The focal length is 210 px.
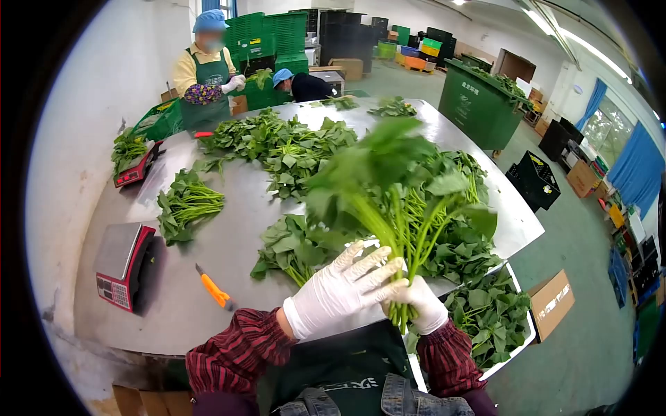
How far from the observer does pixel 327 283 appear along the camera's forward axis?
25.5 cm

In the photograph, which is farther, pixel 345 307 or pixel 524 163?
pixel 524 163

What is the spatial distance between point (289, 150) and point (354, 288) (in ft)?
2.09

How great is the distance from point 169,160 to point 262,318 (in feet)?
3.85

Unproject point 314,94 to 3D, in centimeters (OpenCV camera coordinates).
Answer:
(-37.2, -123.9, 183.5)

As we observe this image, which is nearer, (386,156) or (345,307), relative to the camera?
(345,307)

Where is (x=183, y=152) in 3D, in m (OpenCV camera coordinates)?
(-0.939, -0.373, 0.866)

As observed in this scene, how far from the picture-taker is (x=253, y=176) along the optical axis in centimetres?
75.3

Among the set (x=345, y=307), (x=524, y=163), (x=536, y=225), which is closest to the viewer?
(x=345, y=307)

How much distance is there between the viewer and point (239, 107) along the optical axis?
1.99 m

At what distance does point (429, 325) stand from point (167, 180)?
1257mm

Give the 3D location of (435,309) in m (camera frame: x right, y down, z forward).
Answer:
(0.135, 0.146, 0.302)

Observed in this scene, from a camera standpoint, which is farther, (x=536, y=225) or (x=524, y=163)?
(x=524, y=163)

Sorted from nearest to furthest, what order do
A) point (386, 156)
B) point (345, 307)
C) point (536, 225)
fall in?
point (345, 307), point (386, 156), point (536, 225)

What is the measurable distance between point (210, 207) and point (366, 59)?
422.4 centimetres

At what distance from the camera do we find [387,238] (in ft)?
1.06

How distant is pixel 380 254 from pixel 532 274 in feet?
7.34

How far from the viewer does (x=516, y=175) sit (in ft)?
6.79

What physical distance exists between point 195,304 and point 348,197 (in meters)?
0.61

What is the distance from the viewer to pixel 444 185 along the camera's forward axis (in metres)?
0.35

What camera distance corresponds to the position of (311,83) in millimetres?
1775

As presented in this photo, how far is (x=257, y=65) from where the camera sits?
181.3cm

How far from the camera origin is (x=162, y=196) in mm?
492
